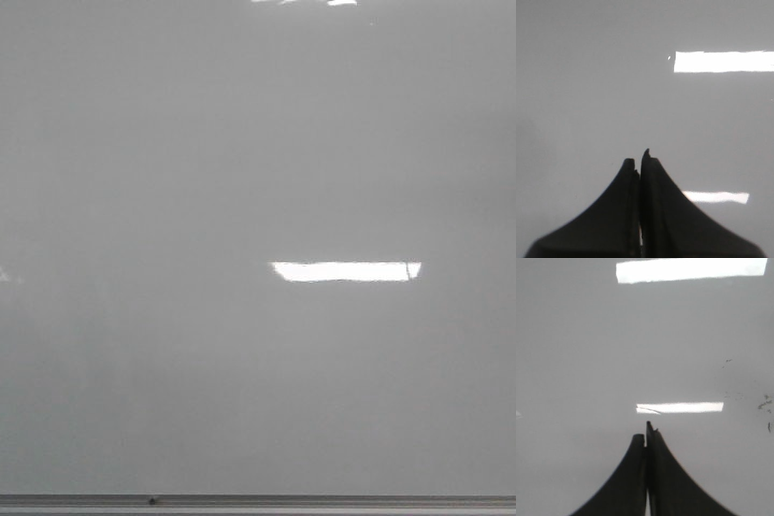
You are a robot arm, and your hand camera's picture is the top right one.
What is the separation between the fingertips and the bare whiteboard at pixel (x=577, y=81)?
41.9 centimeters

